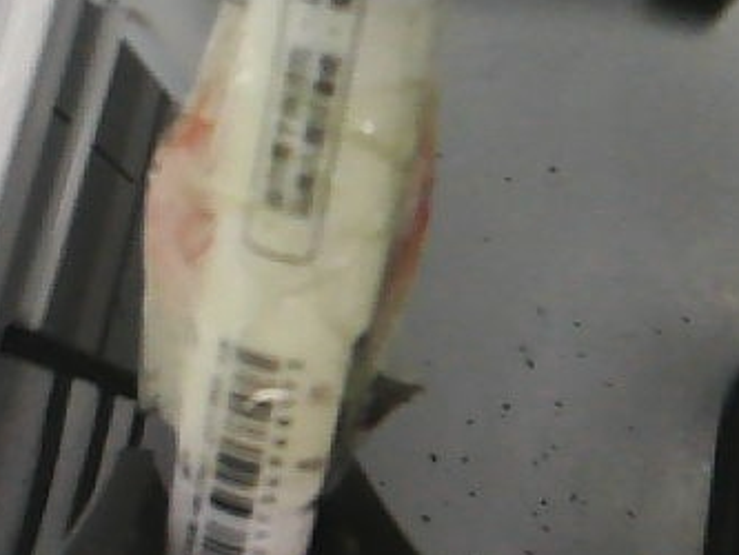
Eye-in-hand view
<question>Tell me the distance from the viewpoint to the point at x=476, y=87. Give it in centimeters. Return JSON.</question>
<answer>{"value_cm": 115.6}</answer>
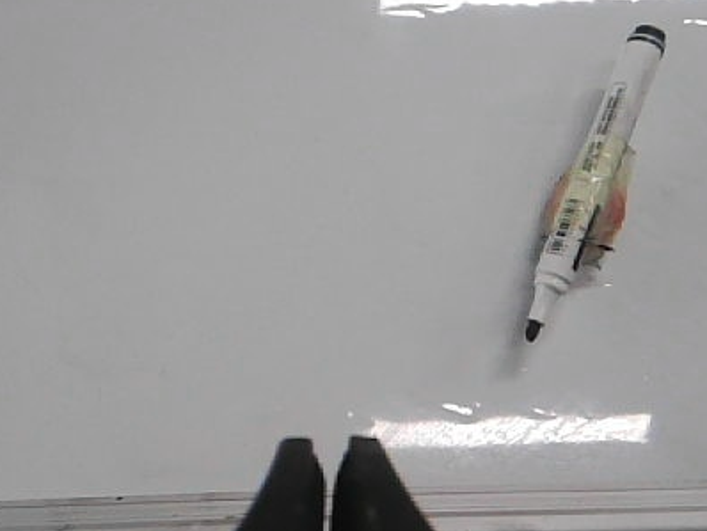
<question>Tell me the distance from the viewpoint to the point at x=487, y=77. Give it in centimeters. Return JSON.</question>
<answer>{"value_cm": 37.4}</answer>
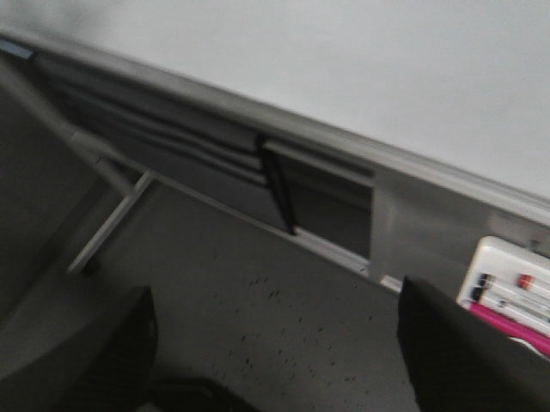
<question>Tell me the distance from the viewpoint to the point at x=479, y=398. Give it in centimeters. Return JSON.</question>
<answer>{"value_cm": 7.6}</answer>
